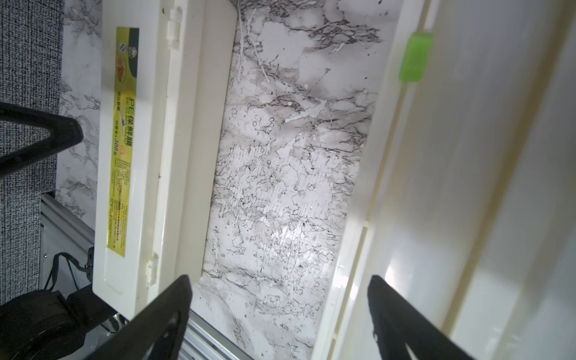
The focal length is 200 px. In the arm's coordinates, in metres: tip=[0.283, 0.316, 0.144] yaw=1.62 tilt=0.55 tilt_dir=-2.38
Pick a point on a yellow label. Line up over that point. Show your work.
Yellow label: at (127, 34)
Where the gripper would land: (328, 220)
Gap right in the picture ≈ -0.164 m
Gap up in the picture ≈ 0.162 m
Picture right, in the arm's axes = (cos(yaw), sin(yaw)) = (cos(1.62), sin(1.62)) = (-0.049, 0.999)
Picture up, in the arm's axes = (-sin(yaw), cos(yaw)) = (-0.999, -0.049)
Move = gap right × picture right + gap up × picture up = -0.164 × (-0.049, 0.999) + 0.162 × (-0.999, -0.049) = (-0.154, -0.172) m
Goal = tip + move = (0.283, 0.316) + (-0.154, -0.172) = (0.129, 0.144) m
Length of the move = √((-0.154)² + (-0.172)²) = 0.231 m
Lined up to begin with (within 0.02 m)? 0.231 ≥ 0.02, so no
